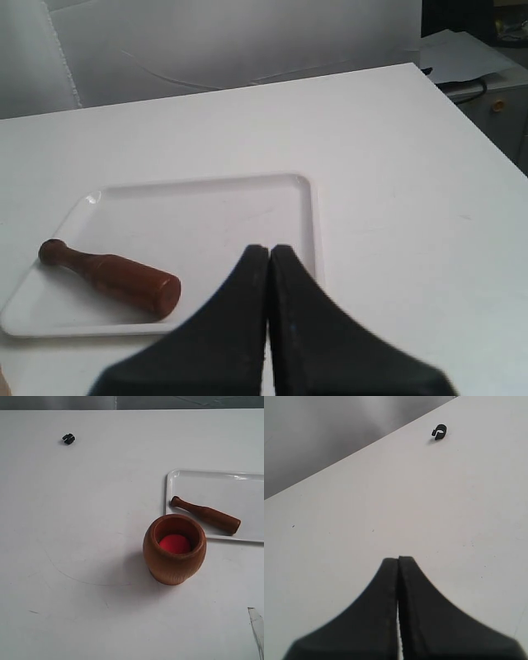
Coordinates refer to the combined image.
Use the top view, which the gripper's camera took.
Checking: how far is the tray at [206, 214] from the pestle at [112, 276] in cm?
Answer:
around 12.0 cm
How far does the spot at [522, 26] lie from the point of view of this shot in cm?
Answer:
around 120.7 cm
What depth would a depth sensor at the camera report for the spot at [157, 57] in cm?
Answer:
around 74.6 cm
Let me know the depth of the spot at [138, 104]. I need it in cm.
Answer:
around 67.0 cm
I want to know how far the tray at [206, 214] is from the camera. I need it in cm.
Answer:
around 40.8 cm
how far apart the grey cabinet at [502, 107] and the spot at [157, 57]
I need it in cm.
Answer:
around 61.4 cm
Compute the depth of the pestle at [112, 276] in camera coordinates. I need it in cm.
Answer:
around 31.0 cm
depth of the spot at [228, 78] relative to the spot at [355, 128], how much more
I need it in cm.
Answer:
around 25.9 cm
